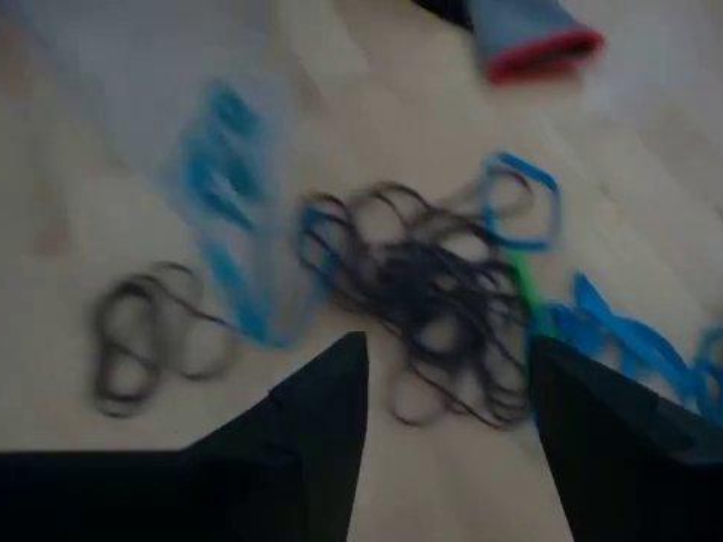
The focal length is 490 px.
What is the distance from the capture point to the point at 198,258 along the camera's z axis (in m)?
0.286

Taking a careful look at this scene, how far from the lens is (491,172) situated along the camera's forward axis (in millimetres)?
301

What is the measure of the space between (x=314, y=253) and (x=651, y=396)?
0.741 feet

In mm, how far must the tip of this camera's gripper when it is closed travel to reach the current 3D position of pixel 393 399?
142

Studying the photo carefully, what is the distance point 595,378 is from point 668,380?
197mm

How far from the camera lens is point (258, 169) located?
1.024ft

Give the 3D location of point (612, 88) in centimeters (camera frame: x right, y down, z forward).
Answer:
(17.5, -12.8, 32.8)

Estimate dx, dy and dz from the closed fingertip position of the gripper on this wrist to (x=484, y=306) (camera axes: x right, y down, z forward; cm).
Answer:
(4.7, 0.0, 15.0)

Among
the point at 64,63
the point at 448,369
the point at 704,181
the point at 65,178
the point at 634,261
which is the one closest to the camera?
the point at 448,369

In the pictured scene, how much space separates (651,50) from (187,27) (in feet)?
1.130

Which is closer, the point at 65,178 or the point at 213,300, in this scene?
the point at 213,300

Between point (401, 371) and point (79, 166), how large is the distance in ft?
0.789

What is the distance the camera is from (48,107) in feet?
1.132

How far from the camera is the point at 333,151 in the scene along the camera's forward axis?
1.034ft

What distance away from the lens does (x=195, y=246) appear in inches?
11.40

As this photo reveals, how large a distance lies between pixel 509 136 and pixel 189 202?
0.206 meters

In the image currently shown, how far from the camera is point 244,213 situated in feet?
0.975

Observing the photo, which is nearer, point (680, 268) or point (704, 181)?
point (680, 268)

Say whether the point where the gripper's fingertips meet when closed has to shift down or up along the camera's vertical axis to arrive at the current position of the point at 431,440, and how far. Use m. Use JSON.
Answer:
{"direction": "down", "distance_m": 0.062}

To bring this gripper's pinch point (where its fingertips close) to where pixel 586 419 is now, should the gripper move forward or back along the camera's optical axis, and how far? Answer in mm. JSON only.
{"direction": "back", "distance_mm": 35}

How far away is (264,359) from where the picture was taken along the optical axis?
0.256 m

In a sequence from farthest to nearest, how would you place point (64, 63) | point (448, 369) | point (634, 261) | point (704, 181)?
point (64, 63) > point (704, 181) > point (634, 261) > point (448, 369)

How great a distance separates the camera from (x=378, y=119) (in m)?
0.325

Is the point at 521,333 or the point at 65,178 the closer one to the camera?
the point at 521,333

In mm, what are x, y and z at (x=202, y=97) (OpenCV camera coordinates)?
(-107, -118, 342)

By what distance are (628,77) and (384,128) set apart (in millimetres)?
179

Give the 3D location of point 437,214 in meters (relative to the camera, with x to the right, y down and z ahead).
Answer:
(0.045, -0.033, 0.288)
